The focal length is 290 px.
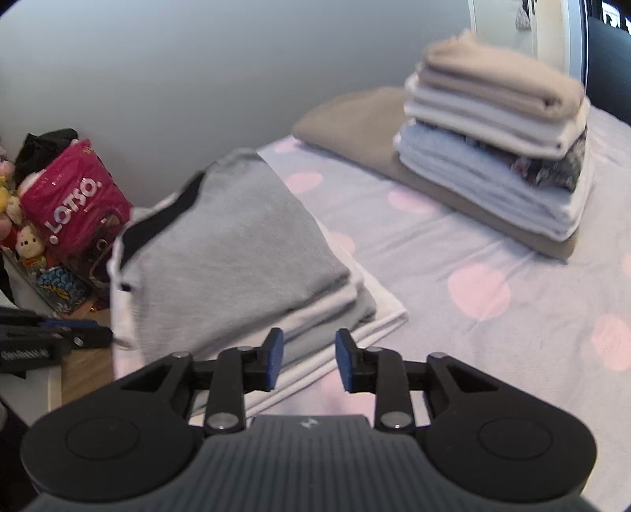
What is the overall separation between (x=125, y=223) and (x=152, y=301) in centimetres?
107.5

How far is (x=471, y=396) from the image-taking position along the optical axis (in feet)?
0.195

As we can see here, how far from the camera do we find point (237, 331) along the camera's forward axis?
197 mm

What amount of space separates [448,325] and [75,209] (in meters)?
1.225

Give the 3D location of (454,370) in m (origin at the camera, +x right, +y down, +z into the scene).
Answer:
(0.044, 0.032, 0.079)

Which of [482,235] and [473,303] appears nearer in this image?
[473,303]

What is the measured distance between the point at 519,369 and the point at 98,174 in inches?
52.93

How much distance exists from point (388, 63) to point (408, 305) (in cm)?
158.3

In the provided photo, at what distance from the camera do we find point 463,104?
223 millimetres

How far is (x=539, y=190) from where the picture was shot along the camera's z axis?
202 mm

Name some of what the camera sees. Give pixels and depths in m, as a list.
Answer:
- pink Lotso bag (75,205): 0.848 m
- sheet (513,315): 0.229 m

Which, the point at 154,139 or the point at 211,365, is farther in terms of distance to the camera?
the point at 154,139

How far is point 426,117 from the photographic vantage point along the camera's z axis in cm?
26.5

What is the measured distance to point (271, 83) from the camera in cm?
117.4

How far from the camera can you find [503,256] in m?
0.275

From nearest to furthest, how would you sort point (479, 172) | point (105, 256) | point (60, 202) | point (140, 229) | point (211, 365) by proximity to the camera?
point (211, 365) → point (479, 172) → point (140, 229) → point (60, 202) → point (105, 256)

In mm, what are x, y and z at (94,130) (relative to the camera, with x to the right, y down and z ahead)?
(-942, -585, 930)

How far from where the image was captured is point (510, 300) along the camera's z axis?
0.240m
